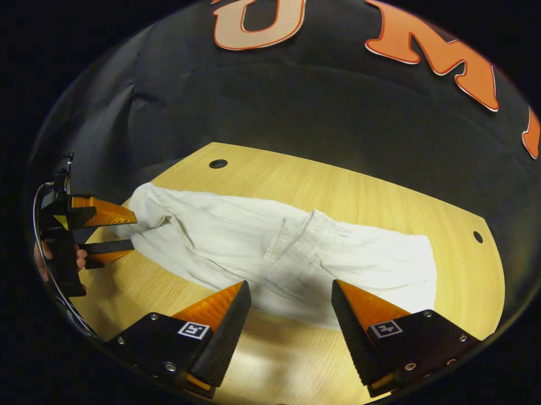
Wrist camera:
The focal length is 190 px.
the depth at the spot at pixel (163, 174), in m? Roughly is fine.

About 0.51 metres from the camera.

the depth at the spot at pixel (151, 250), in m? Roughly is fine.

About 0.28 metres from the camera.

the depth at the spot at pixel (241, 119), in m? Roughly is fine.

About 0.52 metres from the camera.

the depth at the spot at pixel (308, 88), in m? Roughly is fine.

About 0.35 metres from the camera.

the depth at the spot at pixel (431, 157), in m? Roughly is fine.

About 0.32 metres from the camera.

